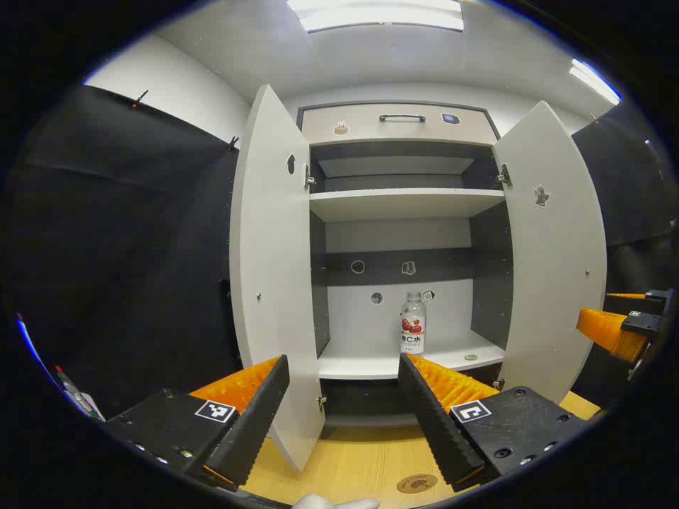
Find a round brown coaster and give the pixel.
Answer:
(417,483)

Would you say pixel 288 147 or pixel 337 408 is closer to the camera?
pixel 288 147

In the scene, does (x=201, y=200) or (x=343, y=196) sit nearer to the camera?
(x=343, y=196)

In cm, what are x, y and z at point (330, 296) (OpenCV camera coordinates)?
(-2.8, 14.8, 70.2)

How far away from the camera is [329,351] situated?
23.10 inches

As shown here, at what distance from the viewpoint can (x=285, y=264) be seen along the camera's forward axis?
1.060ft

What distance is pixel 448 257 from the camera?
66.2cm

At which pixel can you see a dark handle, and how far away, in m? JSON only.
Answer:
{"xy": [400, 117], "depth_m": 0.430}

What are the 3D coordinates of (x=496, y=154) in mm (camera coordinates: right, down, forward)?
(365, -272, 392)

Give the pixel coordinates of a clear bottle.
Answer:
(413,324)

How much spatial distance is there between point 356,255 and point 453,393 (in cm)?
61.8

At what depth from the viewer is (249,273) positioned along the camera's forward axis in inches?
8.92

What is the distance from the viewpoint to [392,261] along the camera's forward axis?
26.85 inches

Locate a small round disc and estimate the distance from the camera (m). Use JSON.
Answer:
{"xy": [471, 358], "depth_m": 0.431}

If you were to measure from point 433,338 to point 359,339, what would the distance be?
23.9cm

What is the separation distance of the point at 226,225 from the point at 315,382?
90.5 centimetres

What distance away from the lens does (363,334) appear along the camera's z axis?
68.8 centimetres

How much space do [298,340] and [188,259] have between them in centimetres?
71.6

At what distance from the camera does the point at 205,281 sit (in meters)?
0.866

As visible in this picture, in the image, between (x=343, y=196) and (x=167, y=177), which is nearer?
(x=343, y=196)

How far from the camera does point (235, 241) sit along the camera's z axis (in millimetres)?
214
